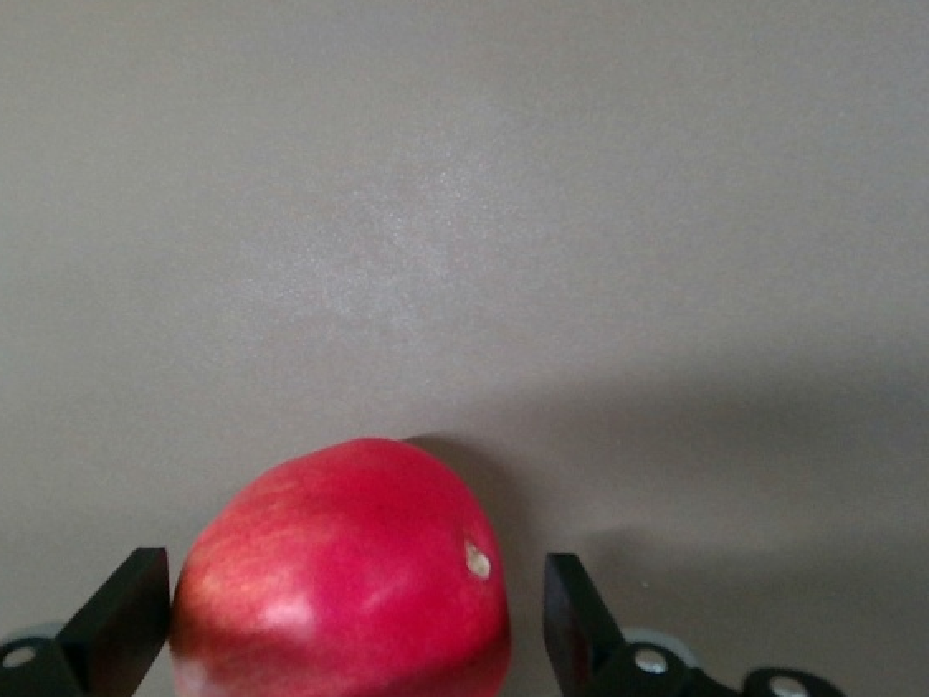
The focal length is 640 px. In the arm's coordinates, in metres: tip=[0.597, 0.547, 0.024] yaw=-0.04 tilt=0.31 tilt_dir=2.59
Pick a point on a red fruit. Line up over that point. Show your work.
Red fruit: pixel (339, 603)
Going straight down, the gripper lands at: (362, 567)
Offset right in the image ≈ 0.012 m, ignoring height (the point only appears left of the landing spot because of the viewpoint)
Offset up in the image ≈ 0.008 m, ignoring height (the point only appears below the landing spot because of the viewpoint)
Image right, in the arm's axes = (cos(yaw), sin(yaw)) = (cos(-0.04), sin(-0.04)) = (0.999, -0.040)
Image up, in the arm's axes = (-sin(yaw), cos(yaw)) = (0.040, 0.999)
Move = offset right · image right + offset up · image up = 0.012 · (0.999, -0.040) + 0.008 · (0.040, 0.999) = (0.012, 0.008) m
Goal = tip + move = (0.597, 0.547) + (0.012, 0.008) = (0.609, 0.555) m
Length of the move = √(0.012² + 0.008²) = 0.014 m
Lined up before moving (within 0.02 m)? 0.014 < 0.02, so yes
